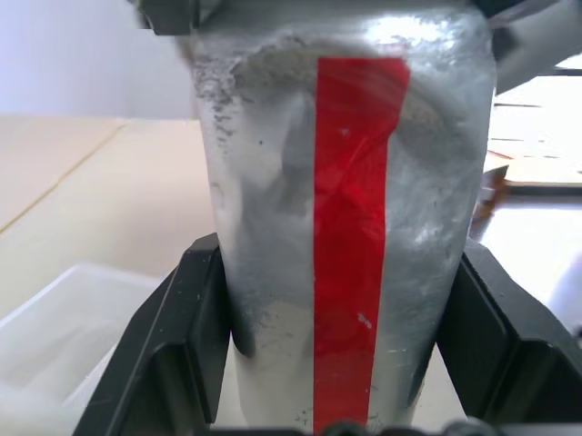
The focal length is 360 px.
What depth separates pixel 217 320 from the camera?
7.3 cm

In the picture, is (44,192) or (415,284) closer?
(415,284)

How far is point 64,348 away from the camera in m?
0.212

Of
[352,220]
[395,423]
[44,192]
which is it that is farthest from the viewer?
[44,192]

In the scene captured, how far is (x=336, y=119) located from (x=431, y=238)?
25 millimetres

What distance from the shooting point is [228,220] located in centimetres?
6.3

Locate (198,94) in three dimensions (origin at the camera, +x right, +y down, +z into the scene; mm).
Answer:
(-16, -21, 61)

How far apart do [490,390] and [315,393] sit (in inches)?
1.31

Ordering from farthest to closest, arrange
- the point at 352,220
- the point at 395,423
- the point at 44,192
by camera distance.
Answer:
the point at 44,192, the point at 395,423, the point at 352,220

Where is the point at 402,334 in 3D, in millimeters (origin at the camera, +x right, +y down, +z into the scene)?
(21, 22, 68)

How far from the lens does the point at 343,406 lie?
0.076 metres

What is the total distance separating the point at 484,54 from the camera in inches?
2.23

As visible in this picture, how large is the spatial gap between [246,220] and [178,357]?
0.084ft

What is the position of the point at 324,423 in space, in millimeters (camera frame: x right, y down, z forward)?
(7, 46, 79)

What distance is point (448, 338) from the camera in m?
0.075

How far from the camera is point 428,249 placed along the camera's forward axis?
6.1cm

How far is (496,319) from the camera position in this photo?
0.060 m

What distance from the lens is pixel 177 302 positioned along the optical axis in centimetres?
6.4

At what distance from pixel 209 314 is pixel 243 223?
0.019m

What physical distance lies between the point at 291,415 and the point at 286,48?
0.075 metres

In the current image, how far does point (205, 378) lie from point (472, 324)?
5.0 centimetres

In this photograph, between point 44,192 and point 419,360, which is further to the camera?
point 44,192

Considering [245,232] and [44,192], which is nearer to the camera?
[245,232]
